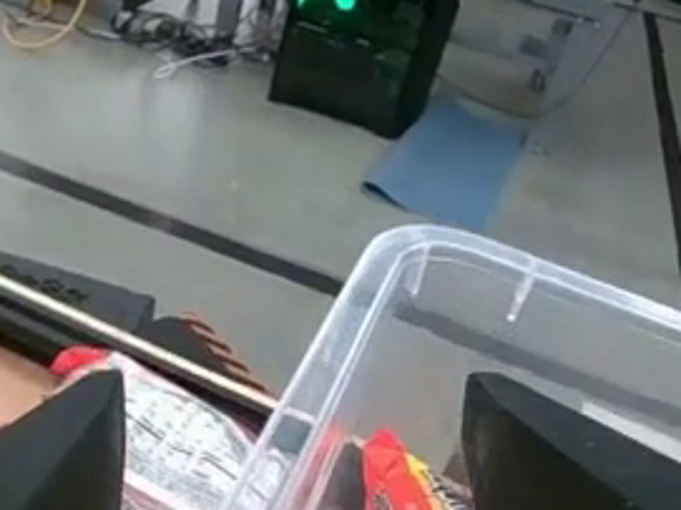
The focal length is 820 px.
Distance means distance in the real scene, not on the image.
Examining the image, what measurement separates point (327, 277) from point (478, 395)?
191.2cm

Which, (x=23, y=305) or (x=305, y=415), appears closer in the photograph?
(x=305, y=415)

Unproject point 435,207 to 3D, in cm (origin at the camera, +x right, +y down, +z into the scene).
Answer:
(26.4, -13.5, 241.0)

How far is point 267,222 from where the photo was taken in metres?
2.153

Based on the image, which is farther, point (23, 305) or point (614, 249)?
point (614, 249)

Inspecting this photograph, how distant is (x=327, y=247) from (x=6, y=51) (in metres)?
1.346

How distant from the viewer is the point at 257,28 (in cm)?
301.3

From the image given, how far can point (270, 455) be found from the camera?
0.620 feet

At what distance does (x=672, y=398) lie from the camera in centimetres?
28.2

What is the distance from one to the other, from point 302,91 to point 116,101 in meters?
0.618

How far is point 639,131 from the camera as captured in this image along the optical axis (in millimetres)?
3297

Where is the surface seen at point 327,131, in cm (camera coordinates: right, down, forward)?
(-4.8, -39.8, 268.3)

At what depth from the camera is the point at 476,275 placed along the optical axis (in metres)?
0.280

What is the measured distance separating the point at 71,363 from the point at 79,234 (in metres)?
1.598

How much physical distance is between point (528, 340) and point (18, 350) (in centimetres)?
24.8

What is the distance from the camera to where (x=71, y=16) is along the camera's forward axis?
2.889m

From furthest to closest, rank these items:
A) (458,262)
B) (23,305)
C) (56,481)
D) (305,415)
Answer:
(23,305)
(458,262)
(305,415)
(56,481)

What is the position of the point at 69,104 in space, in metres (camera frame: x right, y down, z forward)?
(-0.825, -0.459, 2.406)

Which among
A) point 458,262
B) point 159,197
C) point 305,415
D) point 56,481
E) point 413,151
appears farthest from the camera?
point 413,151

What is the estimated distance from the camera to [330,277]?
2.018m

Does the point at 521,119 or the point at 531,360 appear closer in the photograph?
the point at 531,360

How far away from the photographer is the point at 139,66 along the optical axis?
8.988 feet

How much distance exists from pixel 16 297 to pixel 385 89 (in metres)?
2.337
